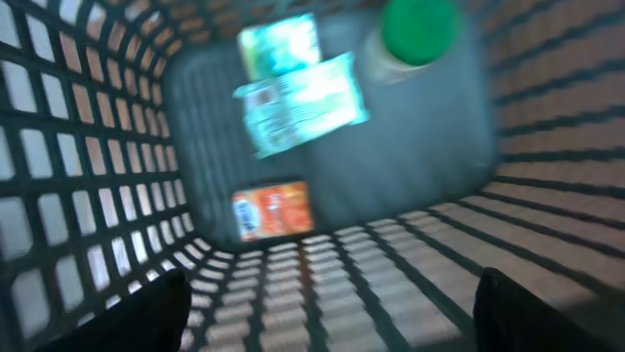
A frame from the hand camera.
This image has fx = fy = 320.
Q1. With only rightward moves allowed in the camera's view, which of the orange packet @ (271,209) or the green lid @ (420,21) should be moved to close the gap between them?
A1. the orange packet

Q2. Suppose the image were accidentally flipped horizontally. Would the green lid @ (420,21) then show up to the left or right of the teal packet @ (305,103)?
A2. left

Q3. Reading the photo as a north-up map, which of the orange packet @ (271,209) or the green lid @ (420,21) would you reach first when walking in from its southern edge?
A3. the orange packet

